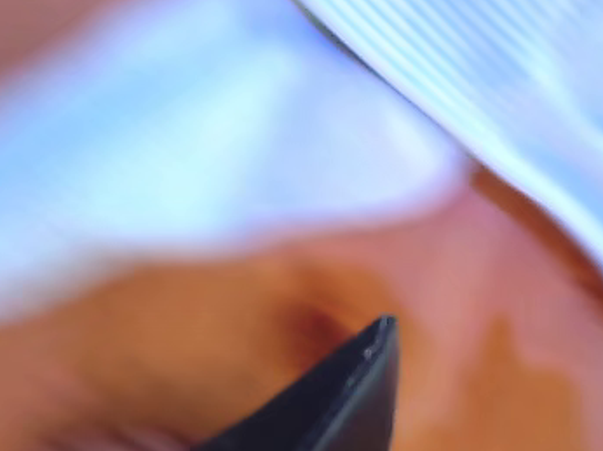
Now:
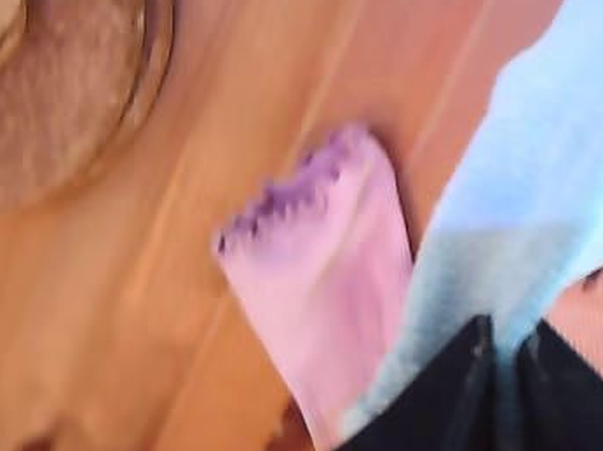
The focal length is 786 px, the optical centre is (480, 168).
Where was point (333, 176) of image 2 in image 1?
out of view
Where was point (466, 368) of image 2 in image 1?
on the gripper
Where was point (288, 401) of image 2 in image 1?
out of view
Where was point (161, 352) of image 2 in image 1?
out of view
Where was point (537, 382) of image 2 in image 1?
on the gripper
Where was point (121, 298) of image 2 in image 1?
out of view
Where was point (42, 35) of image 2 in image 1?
out of view
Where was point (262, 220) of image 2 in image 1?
out of view
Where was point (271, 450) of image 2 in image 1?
out of view
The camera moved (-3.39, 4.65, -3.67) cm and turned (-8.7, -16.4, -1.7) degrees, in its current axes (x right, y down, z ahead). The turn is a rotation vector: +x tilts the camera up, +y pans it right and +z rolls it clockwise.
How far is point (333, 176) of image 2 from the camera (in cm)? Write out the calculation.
In image 1: out of view, so can't triangulate
Depth by eye ≈ 28.3 cm
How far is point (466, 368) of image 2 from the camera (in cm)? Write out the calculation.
In image 1: it moves with the camera, so can't triangulate
Depth by eye ≈ 10.9 cm
